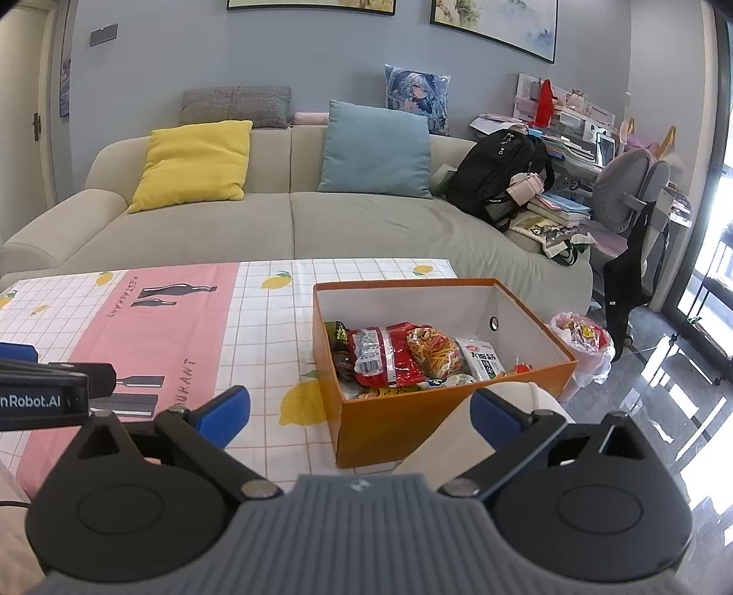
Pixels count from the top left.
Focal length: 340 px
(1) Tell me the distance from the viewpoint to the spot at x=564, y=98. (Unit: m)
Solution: It's roughly 1.399 m from the lens.
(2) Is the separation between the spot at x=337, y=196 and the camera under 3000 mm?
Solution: yes
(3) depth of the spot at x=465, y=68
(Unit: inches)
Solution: 54.2 in, roughly.
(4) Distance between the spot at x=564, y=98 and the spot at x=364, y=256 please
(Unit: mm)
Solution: Best guess: 1632 mm.
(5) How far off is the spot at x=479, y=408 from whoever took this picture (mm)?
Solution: It's 117 mm away.
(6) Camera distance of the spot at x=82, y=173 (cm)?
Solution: I'd say 124.9 cm.
